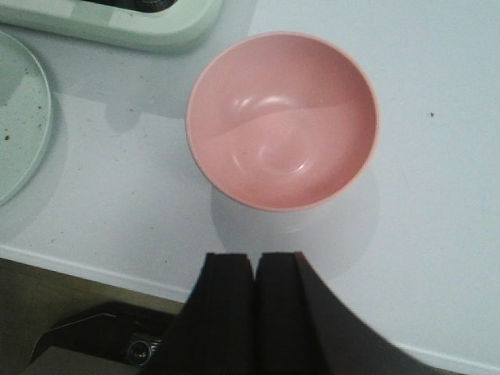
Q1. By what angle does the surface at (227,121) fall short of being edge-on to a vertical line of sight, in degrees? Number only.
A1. 43

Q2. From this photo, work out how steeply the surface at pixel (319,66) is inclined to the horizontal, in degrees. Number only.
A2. 67

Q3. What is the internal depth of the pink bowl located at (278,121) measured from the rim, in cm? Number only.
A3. 4.7

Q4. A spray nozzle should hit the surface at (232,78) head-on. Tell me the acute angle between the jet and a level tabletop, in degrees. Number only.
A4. 33

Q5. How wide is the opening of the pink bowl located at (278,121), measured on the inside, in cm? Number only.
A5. 12.8

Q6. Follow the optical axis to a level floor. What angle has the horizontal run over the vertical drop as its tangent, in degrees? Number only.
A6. 14

